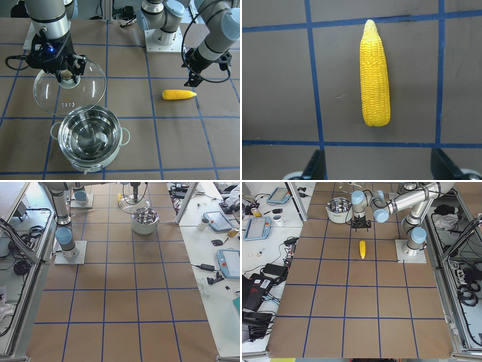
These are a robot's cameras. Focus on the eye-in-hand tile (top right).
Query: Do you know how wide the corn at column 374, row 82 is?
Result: Roughly 47 mm.
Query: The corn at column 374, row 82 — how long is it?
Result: Probably 183 mm.
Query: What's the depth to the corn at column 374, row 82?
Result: 287 mm.
